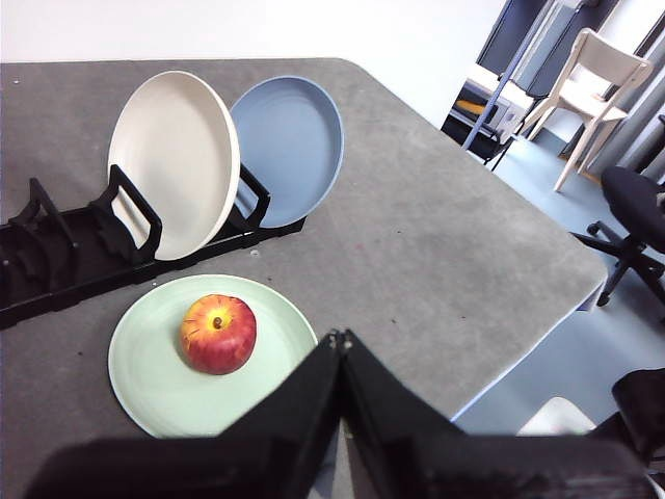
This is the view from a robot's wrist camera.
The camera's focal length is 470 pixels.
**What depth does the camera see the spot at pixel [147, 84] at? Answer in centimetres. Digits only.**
51.3

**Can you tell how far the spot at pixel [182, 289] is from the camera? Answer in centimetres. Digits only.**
50.5

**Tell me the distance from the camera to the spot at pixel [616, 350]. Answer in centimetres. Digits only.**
178.9

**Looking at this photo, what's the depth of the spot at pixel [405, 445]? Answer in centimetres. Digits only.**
6.0

